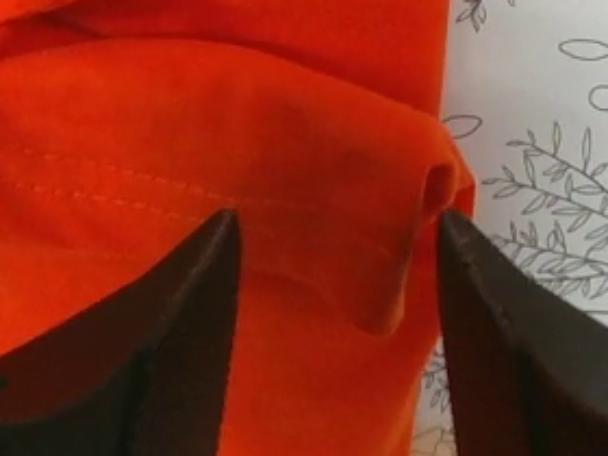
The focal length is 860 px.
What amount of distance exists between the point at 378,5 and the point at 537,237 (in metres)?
0.06

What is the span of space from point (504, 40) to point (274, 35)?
4.9 centimetres

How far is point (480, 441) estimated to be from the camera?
10.0cm

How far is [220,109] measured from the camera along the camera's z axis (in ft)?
0.54

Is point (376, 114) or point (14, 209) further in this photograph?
point (14, 209)

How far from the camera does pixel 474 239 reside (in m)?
0.13

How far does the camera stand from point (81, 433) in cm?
6.4

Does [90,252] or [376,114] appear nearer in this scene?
[376,114]

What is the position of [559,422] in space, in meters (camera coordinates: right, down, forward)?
(0.019, 0.015, 0.066)

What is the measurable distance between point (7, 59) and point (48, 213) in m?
0.03

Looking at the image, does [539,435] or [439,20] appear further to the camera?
[439,20]

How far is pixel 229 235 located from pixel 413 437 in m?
0.10

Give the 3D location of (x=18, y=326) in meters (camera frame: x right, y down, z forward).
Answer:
(-0.066, 0.022, 0.205)

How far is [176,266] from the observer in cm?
11.8

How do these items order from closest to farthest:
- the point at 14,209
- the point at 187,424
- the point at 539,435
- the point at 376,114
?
1. the point at 539,435
2. the point at 187,424
3. the point at 376,114
4. the point at 14,209

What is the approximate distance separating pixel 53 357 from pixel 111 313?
13 millimetres

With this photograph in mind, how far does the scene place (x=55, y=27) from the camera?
0.18 m

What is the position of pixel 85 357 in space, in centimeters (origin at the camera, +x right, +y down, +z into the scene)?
(-2.1, 1.2, 8.7)

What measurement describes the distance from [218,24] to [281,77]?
22 mm

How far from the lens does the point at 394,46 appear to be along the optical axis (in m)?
0.17

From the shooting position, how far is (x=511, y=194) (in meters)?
0.19

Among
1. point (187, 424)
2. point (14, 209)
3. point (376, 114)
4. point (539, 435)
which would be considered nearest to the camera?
point (539, 435)

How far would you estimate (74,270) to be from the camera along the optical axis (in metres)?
0.19
